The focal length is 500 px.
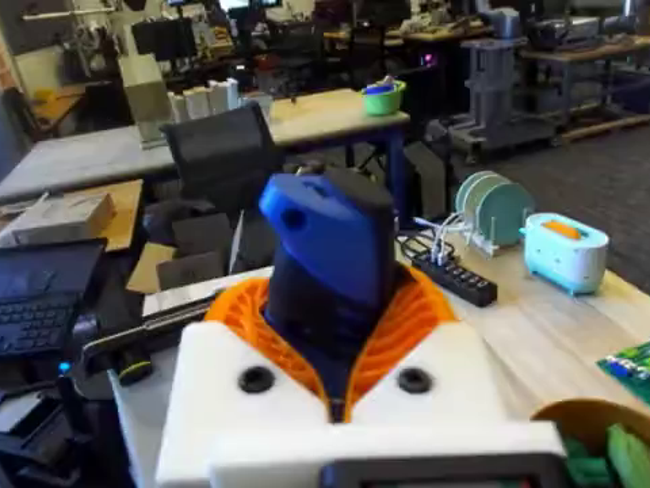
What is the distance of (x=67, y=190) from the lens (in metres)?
1.962

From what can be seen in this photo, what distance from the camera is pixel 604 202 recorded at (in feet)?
9.203

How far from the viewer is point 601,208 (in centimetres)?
275.9

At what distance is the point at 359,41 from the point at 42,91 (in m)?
2.580

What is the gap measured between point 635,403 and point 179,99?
7.041 feet

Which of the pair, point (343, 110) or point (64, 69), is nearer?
point (343, 110)

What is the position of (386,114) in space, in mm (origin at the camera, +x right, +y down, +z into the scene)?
(290, -610, 2323)

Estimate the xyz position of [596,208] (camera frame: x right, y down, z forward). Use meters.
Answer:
(1.526, -0.202, 2.767)

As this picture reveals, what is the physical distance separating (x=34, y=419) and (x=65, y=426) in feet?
0.148

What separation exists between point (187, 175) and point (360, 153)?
63.28 inches

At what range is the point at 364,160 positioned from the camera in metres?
3.152

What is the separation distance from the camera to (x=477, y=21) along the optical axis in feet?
12.827

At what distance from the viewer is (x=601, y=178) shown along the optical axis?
10.204 feet

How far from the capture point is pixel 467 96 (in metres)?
4.154

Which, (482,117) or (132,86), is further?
(482,117)

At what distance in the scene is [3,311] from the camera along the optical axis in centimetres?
91.2

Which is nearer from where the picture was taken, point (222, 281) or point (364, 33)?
point (222, 281)
